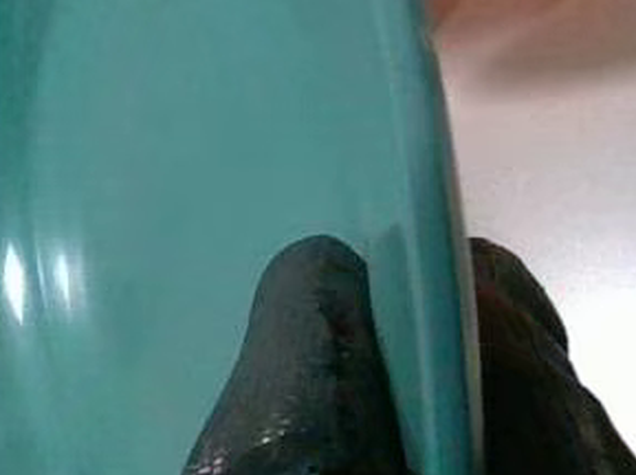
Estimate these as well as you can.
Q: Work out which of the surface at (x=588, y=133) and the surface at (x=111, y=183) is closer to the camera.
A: the surface at (x=111, y=183)
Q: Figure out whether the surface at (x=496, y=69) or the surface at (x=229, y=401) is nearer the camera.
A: the surface at (x=229, y=401)
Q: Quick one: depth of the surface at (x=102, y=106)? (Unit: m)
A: 0.155 m
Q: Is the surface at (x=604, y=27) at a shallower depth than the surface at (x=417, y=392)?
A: no
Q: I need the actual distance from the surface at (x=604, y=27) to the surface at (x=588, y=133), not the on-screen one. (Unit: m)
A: 0.042 m
